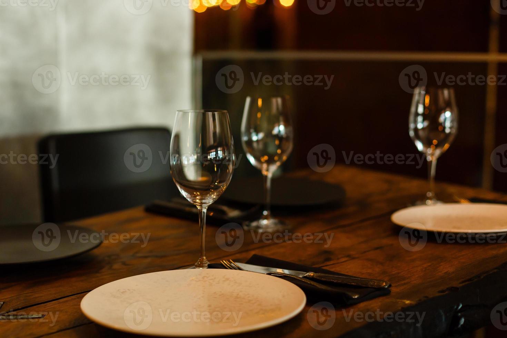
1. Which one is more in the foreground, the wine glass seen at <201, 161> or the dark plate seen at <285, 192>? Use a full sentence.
Between the wine glass seen at <201, 161> and the dark plate seen at <285, 192>, the one more in the foreground is the wine glass.
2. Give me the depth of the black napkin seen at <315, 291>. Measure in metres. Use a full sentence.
From the lens, the black napkin seen at <315, 291> is about 1.10 meters away.
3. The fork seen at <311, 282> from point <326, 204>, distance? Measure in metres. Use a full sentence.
The estimated distance from point <326, 204> to the fork seen at <311, 282> is 0.56 meters.
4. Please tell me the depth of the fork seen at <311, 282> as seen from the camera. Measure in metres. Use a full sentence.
Seen from the camera, the fork seen at <311, 282> lies at a depth of 1.12 meters.
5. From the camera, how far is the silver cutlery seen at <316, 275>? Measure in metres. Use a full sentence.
In this image, the depth of the silver cutlery seen at <316, 275> is roughly 1.15 meters.
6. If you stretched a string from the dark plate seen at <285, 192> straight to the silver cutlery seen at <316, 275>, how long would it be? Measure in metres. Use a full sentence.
A straight line from the dark plate seen at <285, 192> to the silver cutlery seen at <316, 275> would be 0.59 meters long.
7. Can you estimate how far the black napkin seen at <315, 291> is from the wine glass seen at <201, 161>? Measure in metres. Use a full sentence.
The vector from the wine glass seen at <201, 161> to the black napkin seen at <315, 291> has a length of 0.22 meters.
